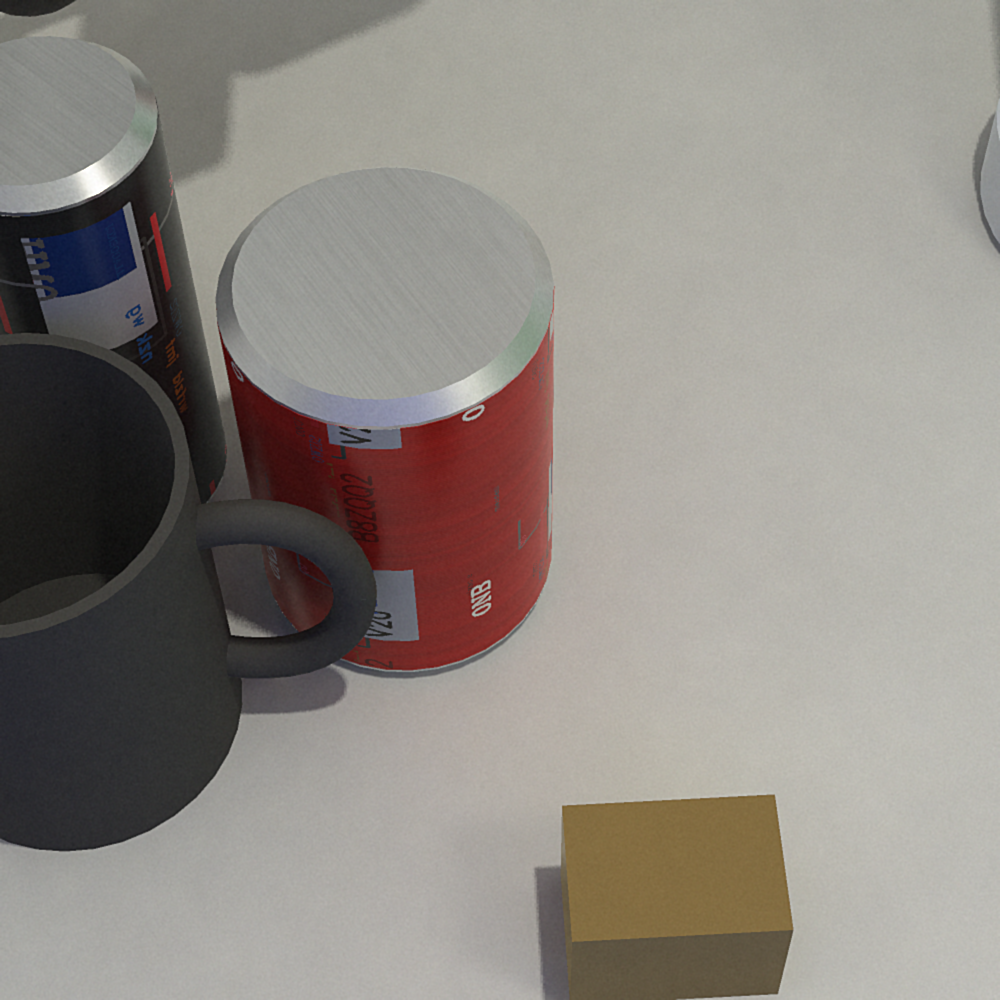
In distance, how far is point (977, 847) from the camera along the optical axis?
19.81 inches

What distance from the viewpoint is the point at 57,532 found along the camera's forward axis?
0.530 m

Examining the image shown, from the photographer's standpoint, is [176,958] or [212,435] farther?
[212,435]

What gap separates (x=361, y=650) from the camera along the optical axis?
52.2 centimetres

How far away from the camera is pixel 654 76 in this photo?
2.136 feet

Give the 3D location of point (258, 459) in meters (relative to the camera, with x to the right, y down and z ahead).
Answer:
(-0.054, -0.009, 0.480)

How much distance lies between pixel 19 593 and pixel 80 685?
0.102m

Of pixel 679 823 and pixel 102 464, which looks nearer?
pixel 679 823

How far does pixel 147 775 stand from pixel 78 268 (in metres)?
0.117

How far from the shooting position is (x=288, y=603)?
0.527 metres

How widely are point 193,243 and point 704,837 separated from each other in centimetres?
24.9

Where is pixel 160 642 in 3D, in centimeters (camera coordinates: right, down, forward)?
(-7.3, 3.1, 45.8)

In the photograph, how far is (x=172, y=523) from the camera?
0.441m

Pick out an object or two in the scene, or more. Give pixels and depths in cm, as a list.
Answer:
- mug [154,637]: 45.4 cm

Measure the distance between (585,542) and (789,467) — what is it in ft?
0.196

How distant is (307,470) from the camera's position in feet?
1.523

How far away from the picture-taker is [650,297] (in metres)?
0.601

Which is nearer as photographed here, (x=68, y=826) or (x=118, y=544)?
(x=68, y=826)
